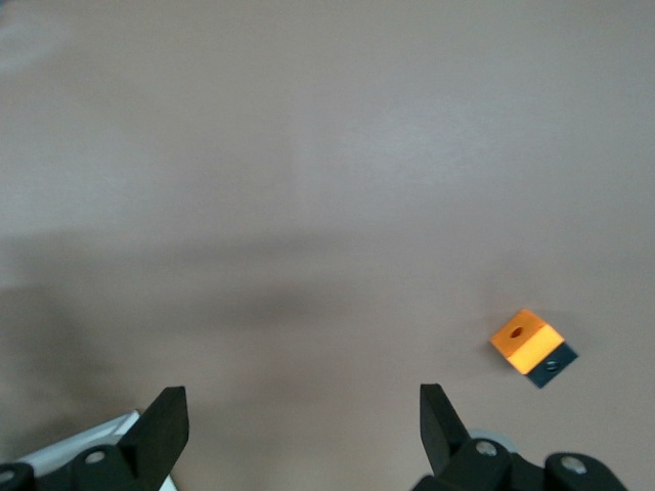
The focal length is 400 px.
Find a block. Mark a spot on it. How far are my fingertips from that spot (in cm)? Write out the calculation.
Where the fingertips would meet: pixel (303, 391), depth ≈ 16.4 cm
Block: pixel (526, 342), depth ≈ 53.5 cm
Forward = object depth - fingertip depth = 53.5 - 16.4 = 37.1 cm
Right of the fingertips ≈ 27.8 cm
Down from the fingertips ≈ 7.0 cm
Total distance = √(forward² + right² + down²) = √(37.1² + 27.8² + 7.0²) = 46.9 cm
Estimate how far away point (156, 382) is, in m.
0.654
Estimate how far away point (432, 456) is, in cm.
13.4
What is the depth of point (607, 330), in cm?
59.8
